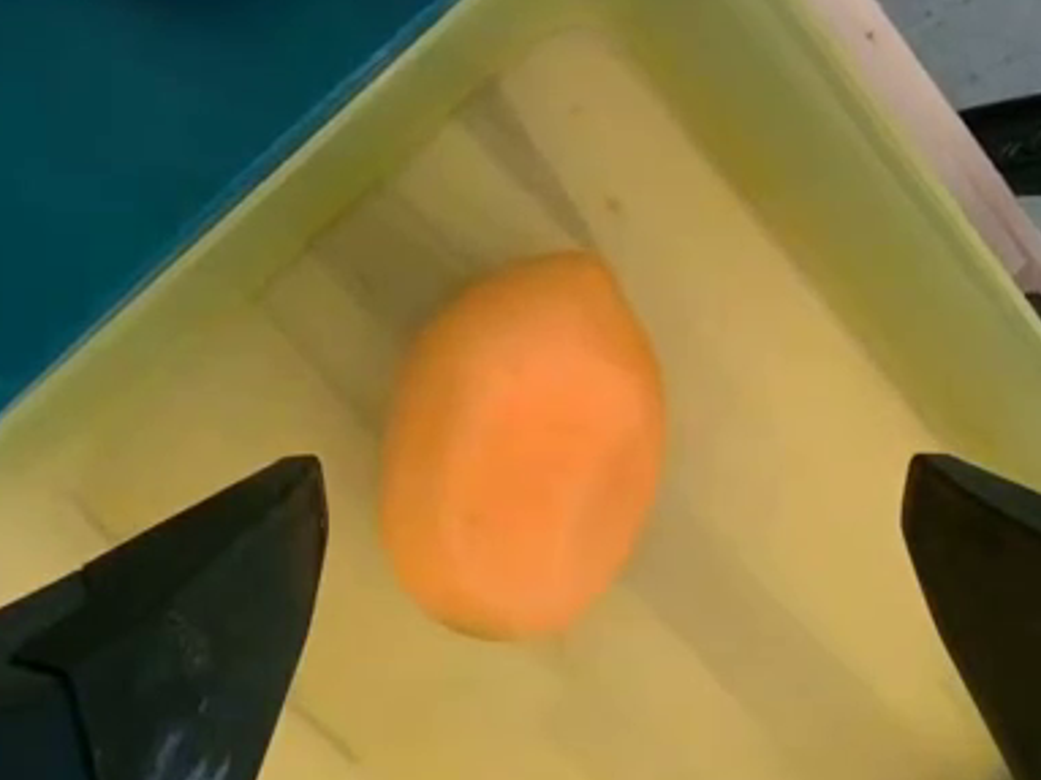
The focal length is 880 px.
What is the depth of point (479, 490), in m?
0.15
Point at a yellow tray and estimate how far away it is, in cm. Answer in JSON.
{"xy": [865, 262], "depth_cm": 19.6}
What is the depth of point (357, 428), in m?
0.21
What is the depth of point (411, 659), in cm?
22.0
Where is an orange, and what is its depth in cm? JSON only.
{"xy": [520, 444], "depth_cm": 15.2}
